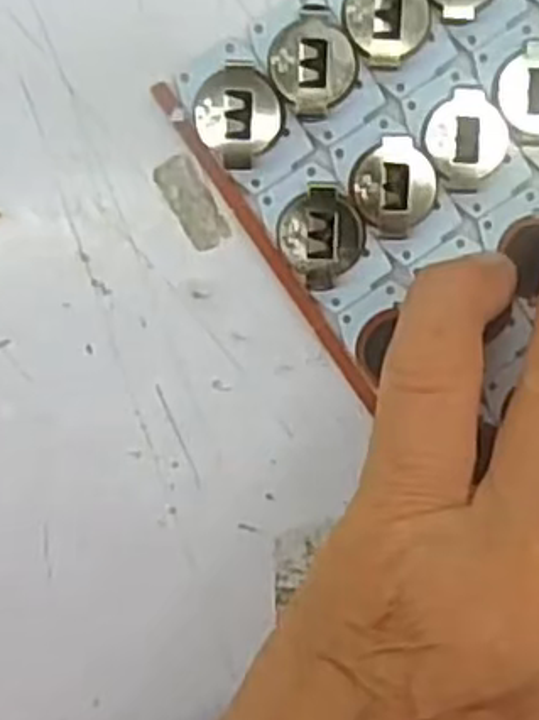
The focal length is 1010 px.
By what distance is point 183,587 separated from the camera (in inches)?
8.93

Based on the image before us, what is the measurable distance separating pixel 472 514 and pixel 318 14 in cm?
10.4

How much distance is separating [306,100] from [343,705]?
115mm

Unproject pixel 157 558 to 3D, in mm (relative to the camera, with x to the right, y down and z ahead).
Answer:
(-23, 43, 226)

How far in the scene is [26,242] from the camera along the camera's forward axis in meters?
0.216

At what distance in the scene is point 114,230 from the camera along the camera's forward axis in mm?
216

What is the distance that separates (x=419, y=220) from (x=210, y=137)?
0.154 feet

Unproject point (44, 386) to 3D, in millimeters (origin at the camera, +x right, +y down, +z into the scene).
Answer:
(-47, 5, 222)

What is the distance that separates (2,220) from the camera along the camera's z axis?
216 mm

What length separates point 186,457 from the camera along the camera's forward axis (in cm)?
22.3

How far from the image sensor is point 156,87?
0.685 ft

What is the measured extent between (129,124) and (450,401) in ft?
0.296

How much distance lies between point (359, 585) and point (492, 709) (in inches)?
1.12

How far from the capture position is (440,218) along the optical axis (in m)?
0.212

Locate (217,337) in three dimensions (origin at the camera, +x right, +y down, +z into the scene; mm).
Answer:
(-11, -5, 218)

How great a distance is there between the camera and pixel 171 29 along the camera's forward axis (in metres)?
0.208

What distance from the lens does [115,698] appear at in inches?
9.18

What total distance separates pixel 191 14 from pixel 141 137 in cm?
2.7
